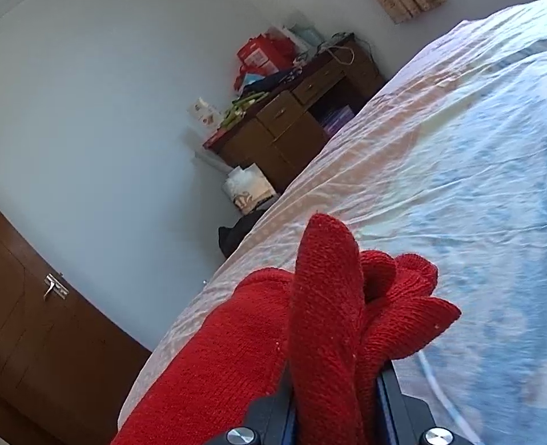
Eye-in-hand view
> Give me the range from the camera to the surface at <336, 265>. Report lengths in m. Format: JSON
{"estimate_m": 0.10}
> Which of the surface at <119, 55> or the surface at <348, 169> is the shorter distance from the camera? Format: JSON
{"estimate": "surface at <348, 169>"}
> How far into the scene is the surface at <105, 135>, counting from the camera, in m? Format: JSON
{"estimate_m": 1.92}
